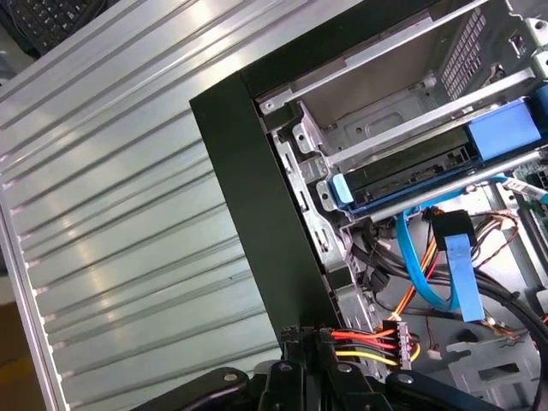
Can you tell if point (434,185) is more than 40 cm away from the camera? (Y/N)

N.

Depth-wise, point (138,36) or point (236,177): which comes first?

Closer: point (236,177)

How much extra depth does point (419,257) have over point (528,53)?

Just about 14.0 cm.

What's the distance to point (199,126) from the camera position?

Close to 19.3 cm.

For the log: distance between point (236,177) and point (419,257)?

Around 20.2 cm, point to point.

What's the 3D distance point (199,126) to point (434,185)?

Approximately 13.4 cm.

